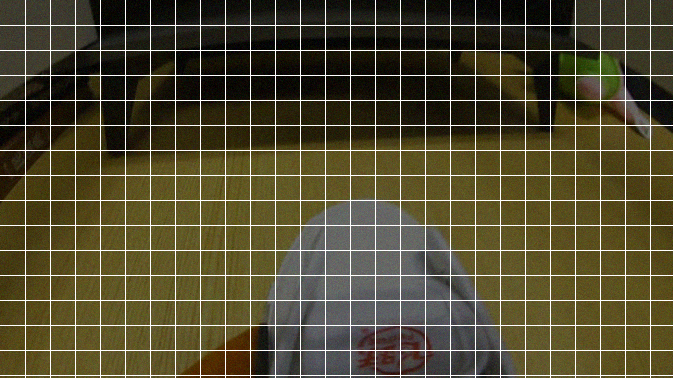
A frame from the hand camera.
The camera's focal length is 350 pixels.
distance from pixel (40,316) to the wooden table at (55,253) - 0.064 meters.
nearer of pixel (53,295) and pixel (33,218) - Pixel (53,295).
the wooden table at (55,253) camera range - 0.196 meters.
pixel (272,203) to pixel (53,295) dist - 0.178 meters.
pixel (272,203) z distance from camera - 0.247 meters.
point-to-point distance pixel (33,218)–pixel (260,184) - 0.216 meters.
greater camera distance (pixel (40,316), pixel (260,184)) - Pixel (260,184).
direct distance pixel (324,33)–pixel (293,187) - 0.133 meters.
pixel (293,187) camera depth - 0.260 meters.
